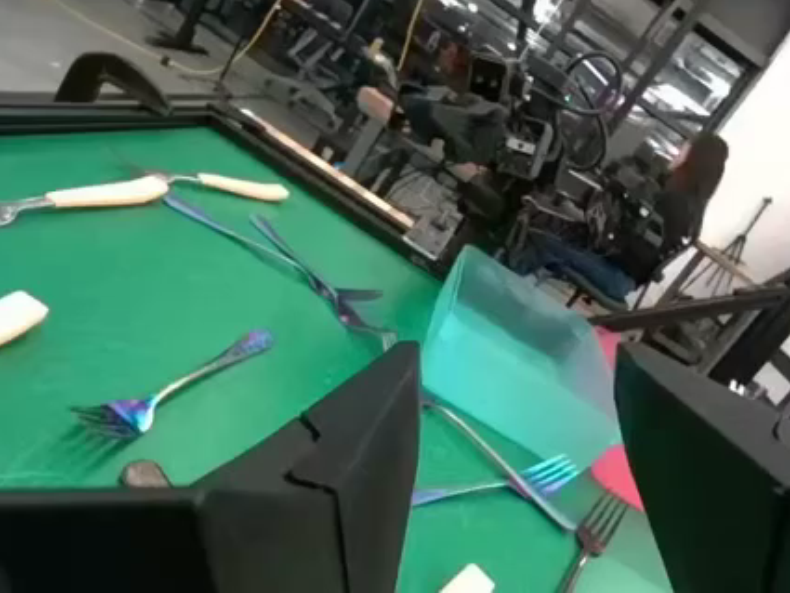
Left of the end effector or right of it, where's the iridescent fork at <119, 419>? Left, as far as I can tell.
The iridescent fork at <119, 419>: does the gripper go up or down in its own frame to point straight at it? It's down.
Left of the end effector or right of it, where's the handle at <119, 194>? Left, as far as I can tell.
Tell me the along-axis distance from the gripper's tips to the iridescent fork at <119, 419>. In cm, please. Still 14.5 cm.
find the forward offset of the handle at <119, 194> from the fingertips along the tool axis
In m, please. 0.350 m or so.
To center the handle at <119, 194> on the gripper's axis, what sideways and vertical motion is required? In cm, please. The gripper should go 27.4 cm to the left and 5.0 cm down.
